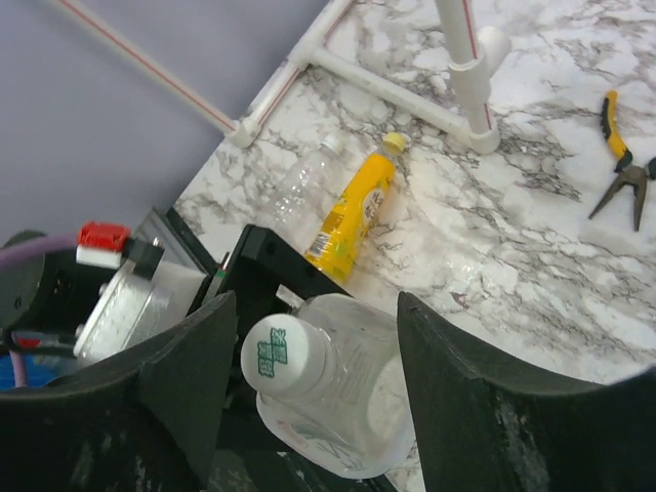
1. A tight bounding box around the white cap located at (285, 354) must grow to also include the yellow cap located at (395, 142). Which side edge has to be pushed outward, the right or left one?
right
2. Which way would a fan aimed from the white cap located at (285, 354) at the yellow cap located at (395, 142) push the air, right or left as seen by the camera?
right
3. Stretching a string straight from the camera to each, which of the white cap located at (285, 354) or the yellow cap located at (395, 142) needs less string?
the white cap
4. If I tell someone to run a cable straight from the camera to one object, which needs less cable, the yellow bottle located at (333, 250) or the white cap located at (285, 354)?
the white cap
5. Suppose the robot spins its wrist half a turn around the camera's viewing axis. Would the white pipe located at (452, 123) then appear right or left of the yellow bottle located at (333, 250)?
left
